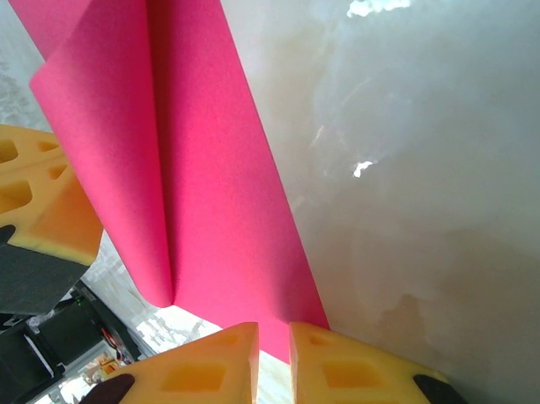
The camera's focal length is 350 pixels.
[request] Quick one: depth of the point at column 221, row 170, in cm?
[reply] 7.8 cm.
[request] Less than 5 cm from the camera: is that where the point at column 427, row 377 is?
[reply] Nope.
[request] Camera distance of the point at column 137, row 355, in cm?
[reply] 38.8 cm.
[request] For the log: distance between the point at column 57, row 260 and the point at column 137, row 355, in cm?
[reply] 33.5 cm.
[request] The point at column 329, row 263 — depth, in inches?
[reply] 2.6 in.
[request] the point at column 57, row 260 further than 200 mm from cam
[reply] Nope.
